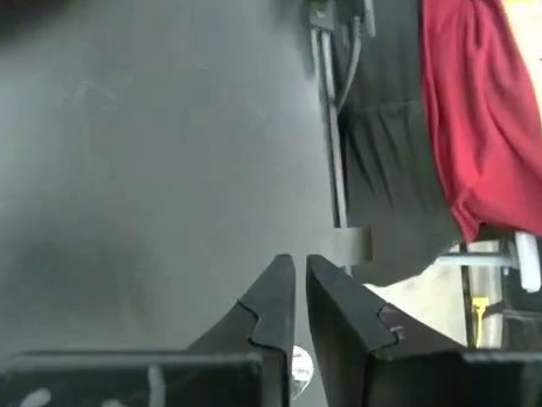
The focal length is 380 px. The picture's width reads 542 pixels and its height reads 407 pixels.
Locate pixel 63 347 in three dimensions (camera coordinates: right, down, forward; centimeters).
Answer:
(-9.0, 6.3, 16.2)

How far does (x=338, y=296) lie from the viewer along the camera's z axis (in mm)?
78

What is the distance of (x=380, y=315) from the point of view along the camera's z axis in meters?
0.069

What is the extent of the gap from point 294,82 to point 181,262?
13.8 centimetres

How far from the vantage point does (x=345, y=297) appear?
0.077 metres

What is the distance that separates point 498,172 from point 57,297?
1.803 ft

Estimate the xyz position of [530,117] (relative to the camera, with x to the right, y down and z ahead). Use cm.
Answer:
(32.7, -10.8, 47.4)

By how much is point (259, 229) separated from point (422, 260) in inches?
19.31

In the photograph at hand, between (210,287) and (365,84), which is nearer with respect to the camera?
(210,287)

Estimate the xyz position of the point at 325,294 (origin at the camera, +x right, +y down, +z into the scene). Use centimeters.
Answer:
(1.2, 2.0, 8.2)

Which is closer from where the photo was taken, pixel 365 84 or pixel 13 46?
pixel 13 46

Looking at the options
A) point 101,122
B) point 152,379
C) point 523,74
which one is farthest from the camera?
point 523,74

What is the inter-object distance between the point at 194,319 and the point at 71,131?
0.110 meters

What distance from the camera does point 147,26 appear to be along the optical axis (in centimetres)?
19.6

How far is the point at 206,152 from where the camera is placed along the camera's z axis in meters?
0.209

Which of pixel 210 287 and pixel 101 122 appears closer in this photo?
pixel 101 122

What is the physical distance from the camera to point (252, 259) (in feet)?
0.724

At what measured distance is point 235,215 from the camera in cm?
21.6

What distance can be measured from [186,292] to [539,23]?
53.6 cm

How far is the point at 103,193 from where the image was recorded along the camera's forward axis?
6.95 inches

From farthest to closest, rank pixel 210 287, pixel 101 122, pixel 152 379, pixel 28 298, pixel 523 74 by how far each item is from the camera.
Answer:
pixel 523 74 > pixel 210 287 > pixel 101 122 > pixel 28 298 > pixel 152 379

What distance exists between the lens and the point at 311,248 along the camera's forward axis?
247 mm

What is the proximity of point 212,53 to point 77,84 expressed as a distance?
77 millimetres
